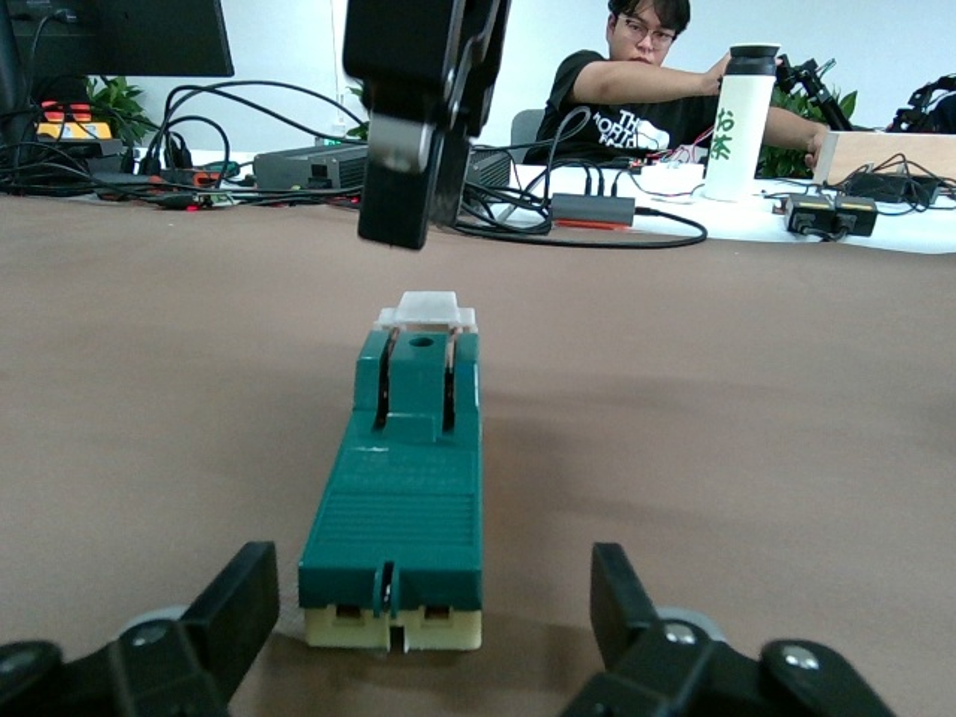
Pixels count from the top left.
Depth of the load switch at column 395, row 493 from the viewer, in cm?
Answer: 16.1 centimetres
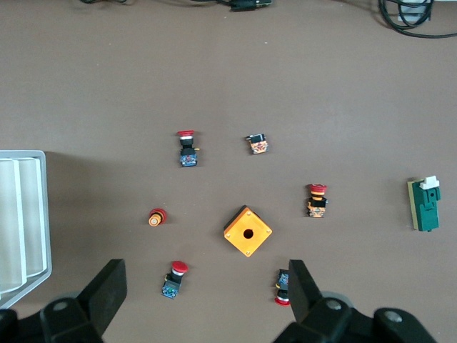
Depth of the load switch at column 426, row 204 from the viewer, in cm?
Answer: 63.8 centimetres
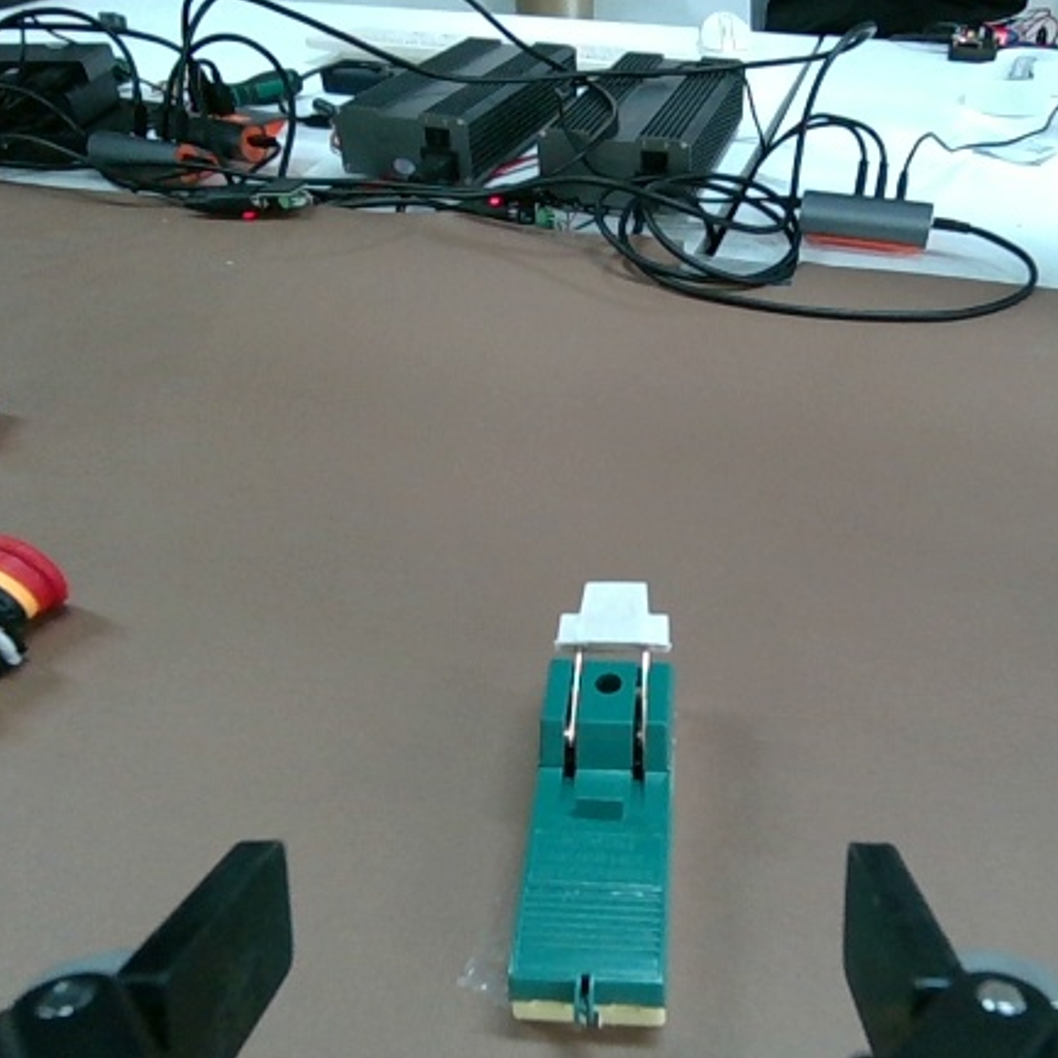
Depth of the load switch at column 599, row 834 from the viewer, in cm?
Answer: 28.9 centimetres
